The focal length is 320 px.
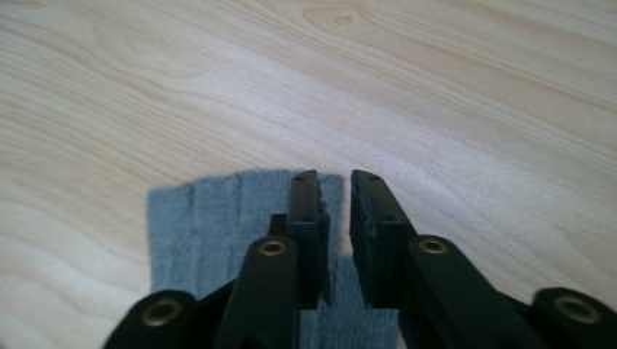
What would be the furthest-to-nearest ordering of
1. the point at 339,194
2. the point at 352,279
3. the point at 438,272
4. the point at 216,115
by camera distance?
the point at 216,115, the point at 339,194, the point at 352,279, the point at 438,272

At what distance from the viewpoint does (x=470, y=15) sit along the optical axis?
169mm

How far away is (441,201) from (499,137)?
0.140 ft

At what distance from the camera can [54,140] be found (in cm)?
16.8

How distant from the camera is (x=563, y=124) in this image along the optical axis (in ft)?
0.483

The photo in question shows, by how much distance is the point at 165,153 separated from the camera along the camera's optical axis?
0.161 m

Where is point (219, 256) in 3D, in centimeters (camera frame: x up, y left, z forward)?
(-3.5, 3.8, 13.4)

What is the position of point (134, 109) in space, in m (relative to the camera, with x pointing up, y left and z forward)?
(0.035, 0.094, 0.170)

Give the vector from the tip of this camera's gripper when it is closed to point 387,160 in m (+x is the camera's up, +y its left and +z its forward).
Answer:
(0.013, -0.029, 0.037)

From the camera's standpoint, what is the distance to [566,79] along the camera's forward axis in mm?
153

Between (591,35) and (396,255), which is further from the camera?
(591,35)

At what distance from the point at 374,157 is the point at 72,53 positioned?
0.186m

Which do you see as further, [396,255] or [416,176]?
[416,176]

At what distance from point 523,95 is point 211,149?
6.13 inches

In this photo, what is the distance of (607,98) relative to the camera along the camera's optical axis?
0.489ft

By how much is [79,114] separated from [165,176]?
2.59 inches

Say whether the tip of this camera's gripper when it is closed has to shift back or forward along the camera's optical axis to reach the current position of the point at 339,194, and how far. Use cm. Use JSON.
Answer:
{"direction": "forward", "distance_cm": 2.8}

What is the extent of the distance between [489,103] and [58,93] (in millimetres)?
231

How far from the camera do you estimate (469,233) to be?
13.8cm

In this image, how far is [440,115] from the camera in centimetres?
15.4

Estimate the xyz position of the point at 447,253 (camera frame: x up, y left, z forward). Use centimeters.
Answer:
(-1.7, -2.9, 6.7)

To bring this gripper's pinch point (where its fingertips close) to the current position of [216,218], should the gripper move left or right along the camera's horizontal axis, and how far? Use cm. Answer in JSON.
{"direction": "left", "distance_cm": 5.0}

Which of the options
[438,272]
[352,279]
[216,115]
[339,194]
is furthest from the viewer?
[216,115]

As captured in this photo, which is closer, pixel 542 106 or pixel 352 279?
pixel 352 279

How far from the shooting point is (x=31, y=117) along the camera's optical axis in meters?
0.174

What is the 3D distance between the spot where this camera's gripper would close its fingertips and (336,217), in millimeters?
24

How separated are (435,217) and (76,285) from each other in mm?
167
